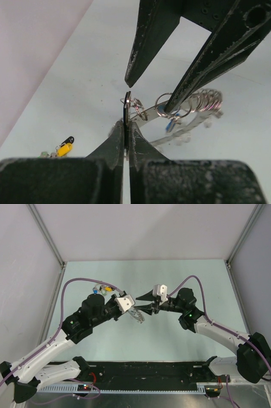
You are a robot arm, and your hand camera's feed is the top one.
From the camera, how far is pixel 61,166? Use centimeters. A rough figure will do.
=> Around 3 centimeters.
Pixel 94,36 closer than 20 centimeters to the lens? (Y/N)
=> N
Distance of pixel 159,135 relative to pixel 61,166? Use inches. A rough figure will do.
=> ~16 inches
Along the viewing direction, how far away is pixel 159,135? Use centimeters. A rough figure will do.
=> It's roughly 42 centimeters from the lens.
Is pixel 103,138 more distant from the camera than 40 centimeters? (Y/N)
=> Y
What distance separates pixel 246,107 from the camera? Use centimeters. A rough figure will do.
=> I'd estimate 37 centimeters.
